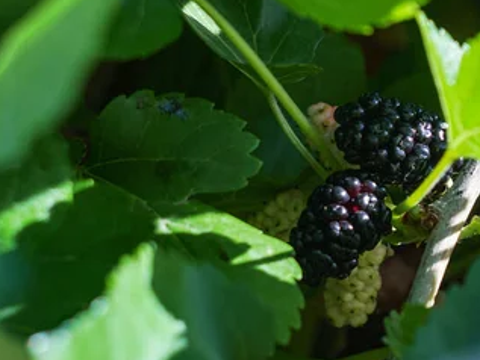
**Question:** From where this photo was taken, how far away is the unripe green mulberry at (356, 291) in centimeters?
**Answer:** It's roughly 32.0 cm from the lens.

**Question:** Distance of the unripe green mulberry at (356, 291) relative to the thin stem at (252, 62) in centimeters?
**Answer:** 5.6 cm or so.

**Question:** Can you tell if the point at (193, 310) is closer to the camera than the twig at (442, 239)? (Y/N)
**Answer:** Y.

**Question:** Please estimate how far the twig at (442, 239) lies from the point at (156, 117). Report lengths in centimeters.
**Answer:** Around 6.1 cm, point to point.

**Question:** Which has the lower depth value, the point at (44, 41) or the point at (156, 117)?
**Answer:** The point at (44, 41) is closest.

